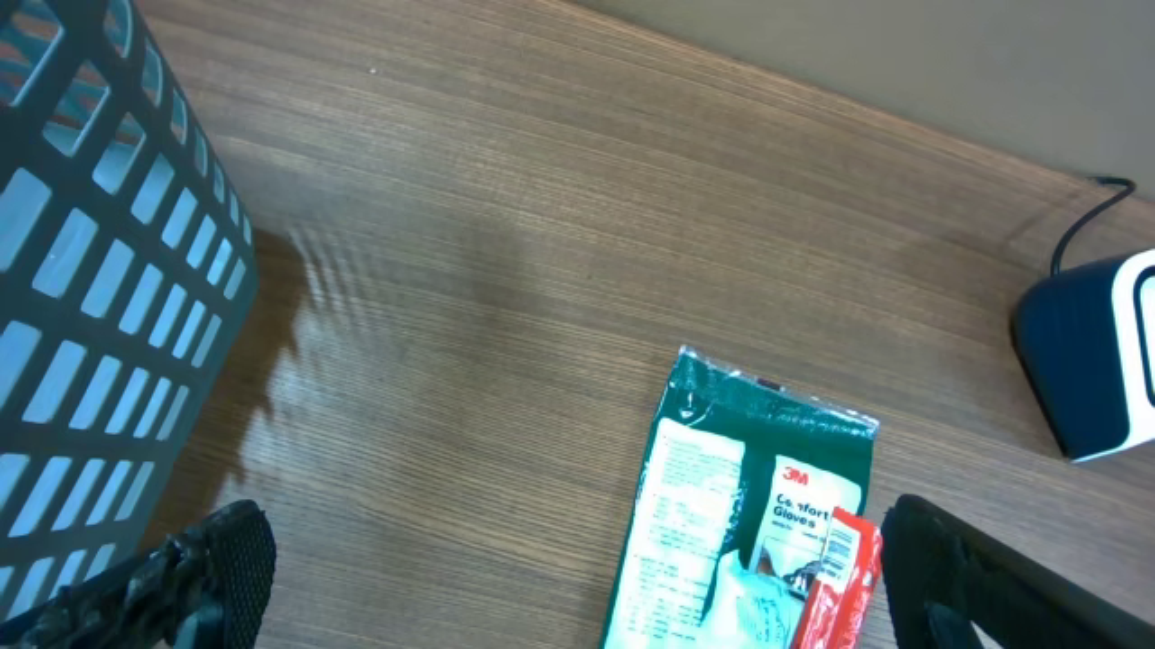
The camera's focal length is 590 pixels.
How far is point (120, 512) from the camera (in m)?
0.255
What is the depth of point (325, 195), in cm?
36.7
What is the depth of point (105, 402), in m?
0.214
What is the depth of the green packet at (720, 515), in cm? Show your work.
Actual size ≈ 11.1 cm
Opposite edges: (638, 495), (823, 542)
Size in the image = √((823 - 638)² + (542 - 495)²) = 191 px
Distance from the camera = focal length × actual size / size in the image = 590 × 11.1 / 191 = 34.3 cm
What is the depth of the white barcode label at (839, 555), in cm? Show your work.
Actual size ≈ 3.4 cm
Opposite edges: (832, 586), (846, 527)
Size in the image = √((846 - 832)² + (586 - 527)²) = 61 px
Distance from the camera = focal length × actual size / size in the image = 590 × 3.4 / 61 = 32.9 cm
